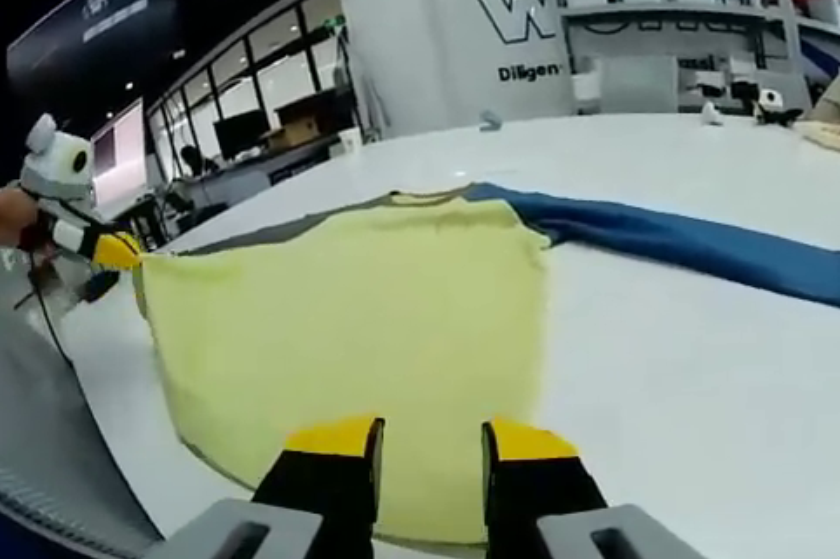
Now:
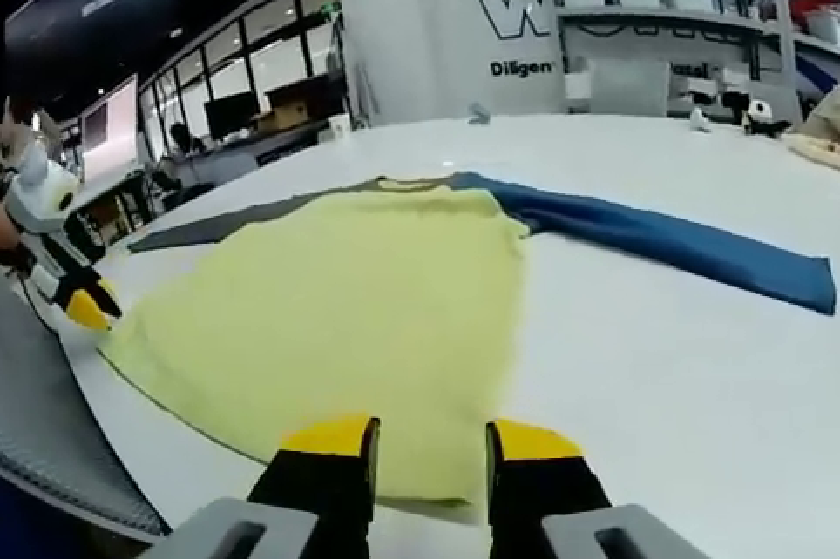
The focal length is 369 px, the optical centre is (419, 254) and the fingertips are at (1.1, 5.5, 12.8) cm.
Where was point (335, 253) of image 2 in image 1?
[351, 273]
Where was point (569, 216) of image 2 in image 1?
[589, 224]
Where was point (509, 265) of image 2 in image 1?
[531, 277]
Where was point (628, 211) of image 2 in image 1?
[648, 215]
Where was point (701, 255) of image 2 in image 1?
[725, 257]
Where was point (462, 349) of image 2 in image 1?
[485, 369]
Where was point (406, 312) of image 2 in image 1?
[426, 333]
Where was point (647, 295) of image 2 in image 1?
[674, 304]
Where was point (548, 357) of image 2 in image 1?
[575, 375]
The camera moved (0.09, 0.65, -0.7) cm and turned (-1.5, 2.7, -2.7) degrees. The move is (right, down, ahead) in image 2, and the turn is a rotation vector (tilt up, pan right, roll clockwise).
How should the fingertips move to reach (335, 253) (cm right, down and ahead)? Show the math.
Same point in image 1: (351, 273)
Lens distortion: small
With the camera's turn undone = (351, 273) rotated by (1.5, -2.7, 2.7) degrees = (332, 260)
Shift in y = 260 - 253 = 7 px, too small to triangulate
Depth ~ 34.5 cm
Right of the camera = (x - centre x) * depth / focal length = (335 - 419) * 34.5 / 369 = -7.9 cm
Down from the camera = (y - centre y) * depth / focal length = (253 - 254) * 34.5 / 369 = -0.1 cm
Offset = (right, down, depth) - fingertips = (-7.9, -0.1, 34.5) - (1.1, 5.5, 12.8) = (-9.0, -5.6, 21.7) cm
Would closing now pinch that exact spot? no
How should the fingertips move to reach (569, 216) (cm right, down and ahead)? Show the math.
Same point in image 1: (589, 224)
Lens distortion: small
With the camera's turn undone = (589, 224) rotated by (1.5, -2.7, 2.7) degrees = (570, 222)
Shift in y = 222 - 216 = 6 px, too small to triangulate
Depth ~ 31.3 cm
Right of the camera ~ 13.5 cm
Down from the camera ~ -3.4 cm
Offset = (right, down, depth) - fingertips = (13.5, -3.4, 31.3) - (1.1, 5.5, 12.8) = (12.4, -8.9, 18.5) cm
Would closing now pinch that exact spot? no
